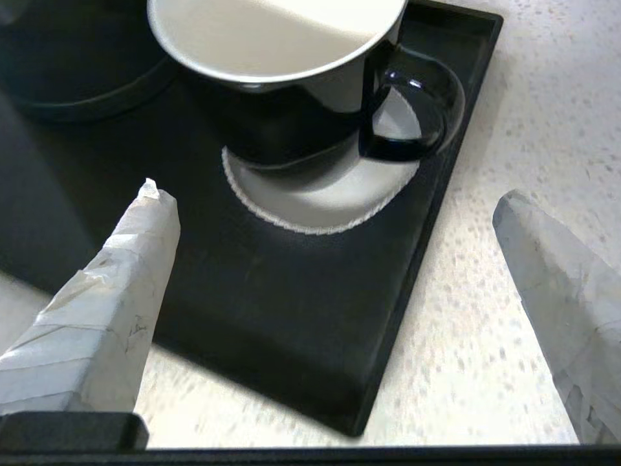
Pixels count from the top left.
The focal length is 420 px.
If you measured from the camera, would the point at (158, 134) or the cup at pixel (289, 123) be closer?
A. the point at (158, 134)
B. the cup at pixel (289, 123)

B. the cup at pixel (289, 123)

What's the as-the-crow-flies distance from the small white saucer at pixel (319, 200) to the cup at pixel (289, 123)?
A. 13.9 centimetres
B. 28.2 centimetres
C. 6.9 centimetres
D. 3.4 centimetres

C. 6.9 centimetres

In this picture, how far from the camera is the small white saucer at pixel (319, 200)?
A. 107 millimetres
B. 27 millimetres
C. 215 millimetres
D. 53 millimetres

C. 215 millimetres

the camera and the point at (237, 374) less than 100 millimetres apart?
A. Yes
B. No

B. No

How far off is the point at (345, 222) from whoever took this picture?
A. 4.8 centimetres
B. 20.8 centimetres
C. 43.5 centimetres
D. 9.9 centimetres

B. 20.8 centimetres

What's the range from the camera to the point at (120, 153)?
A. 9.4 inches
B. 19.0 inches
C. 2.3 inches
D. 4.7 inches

A. 9.4 inches

